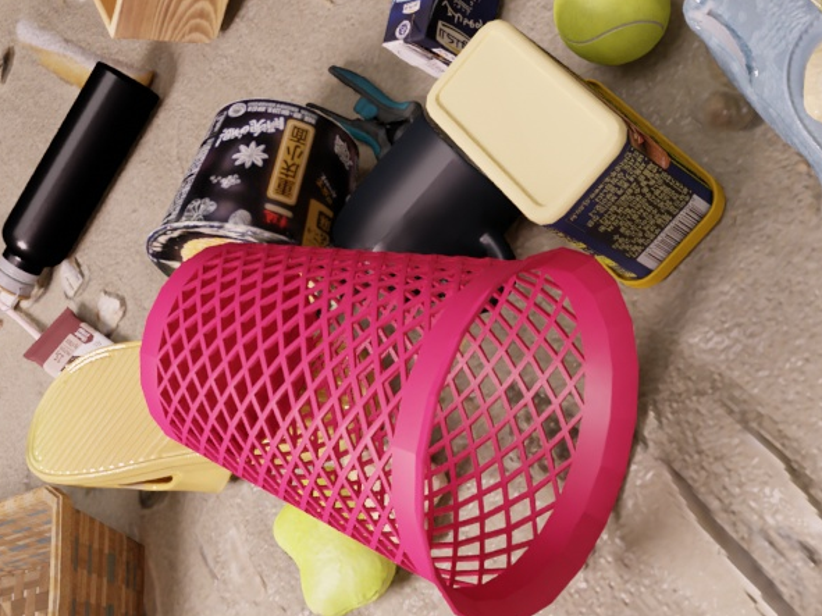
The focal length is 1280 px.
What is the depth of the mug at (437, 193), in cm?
76.5
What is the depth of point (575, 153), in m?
0.666
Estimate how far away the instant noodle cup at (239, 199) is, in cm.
85.6
